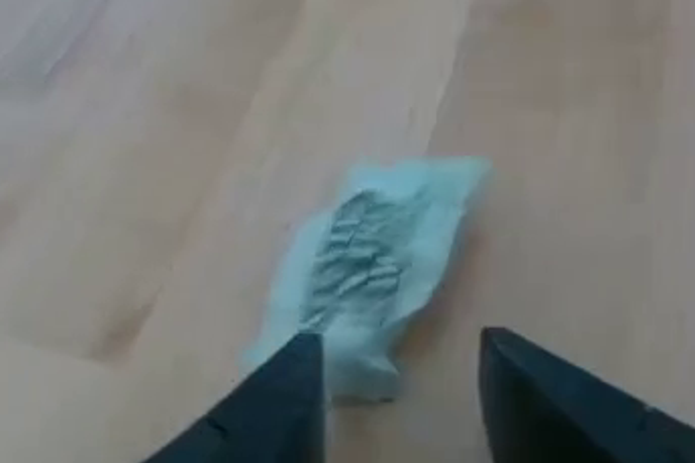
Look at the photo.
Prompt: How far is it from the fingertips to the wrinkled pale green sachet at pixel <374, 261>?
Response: 20 millimeters

